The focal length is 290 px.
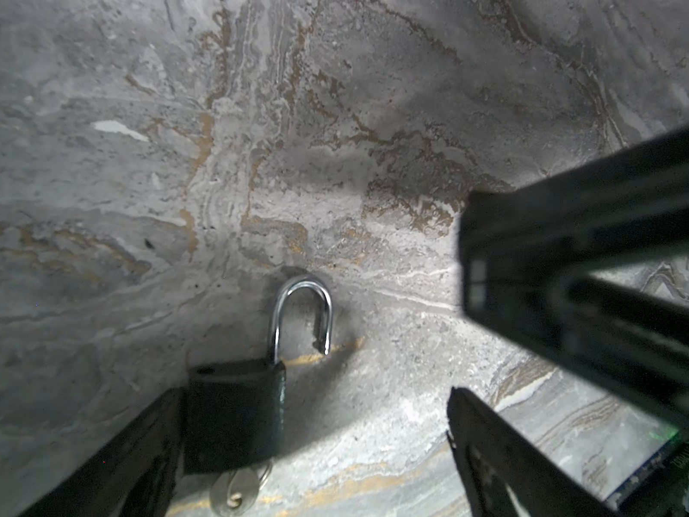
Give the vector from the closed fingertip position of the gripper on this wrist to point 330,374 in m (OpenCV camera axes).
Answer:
(0.003, -0.002, 0.025)

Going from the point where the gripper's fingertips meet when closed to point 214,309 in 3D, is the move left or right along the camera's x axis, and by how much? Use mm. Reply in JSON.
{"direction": "left", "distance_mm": 37}

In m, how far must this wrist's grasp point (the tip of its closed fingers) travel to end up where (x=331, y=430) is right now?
0.033

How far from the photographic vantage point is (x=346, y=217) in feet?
0.396

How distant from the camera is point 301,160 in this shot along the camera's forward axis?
0.111 m

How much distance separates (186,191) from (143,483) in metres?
0.080

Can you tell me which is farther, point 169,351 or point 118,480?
point 169,351

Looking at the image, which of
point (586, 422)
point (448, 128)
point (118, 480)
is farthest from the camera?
point (586, 422)

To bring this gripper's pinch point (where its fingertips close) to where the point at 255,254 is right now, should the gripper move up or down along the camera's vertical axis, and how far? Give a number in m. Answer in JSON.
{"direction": "up", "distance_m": 0.047}

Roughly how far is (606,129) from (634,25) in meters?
0.081

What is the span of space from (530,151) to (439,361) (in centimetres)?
12.1

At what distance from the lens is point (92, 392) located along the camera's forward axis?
84 mm

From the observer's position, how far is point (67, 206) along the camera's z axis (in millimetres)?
79

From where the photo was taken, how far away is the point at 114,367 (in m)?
0.087

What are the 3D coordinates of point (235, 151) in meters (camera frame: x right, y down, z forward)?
(-0.040, -0.036, 0.099)

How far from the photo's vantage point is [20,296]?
75 mm

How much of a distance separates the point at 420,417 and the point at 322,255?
87 mm

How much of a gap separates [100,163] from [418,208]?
123mm

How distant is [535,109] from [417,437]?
0.176 m

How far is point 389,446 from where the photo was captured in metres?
0.136

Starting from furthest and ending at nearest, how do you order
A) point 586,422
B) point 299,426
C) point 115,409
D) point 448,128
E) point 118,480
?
point 586,422 > point 448,128 > point 299,426 > point 115,409 > point 118,480

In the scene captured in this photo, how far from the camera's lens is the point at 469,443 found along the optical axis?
0.090 meters

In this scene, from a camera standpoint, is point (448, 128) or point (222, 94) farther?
point (448, 128)

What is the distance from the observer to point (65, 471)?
0.083 m

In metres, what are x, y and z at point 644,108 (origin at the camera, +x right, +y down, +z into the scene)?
(0.215, -0.102, 0.223)

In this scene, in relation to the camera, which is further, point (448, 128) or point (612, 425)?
point (612, 425)

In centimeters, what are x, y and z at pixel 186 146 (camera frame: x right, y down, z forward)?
(-5.4, -3.6, 9.2)
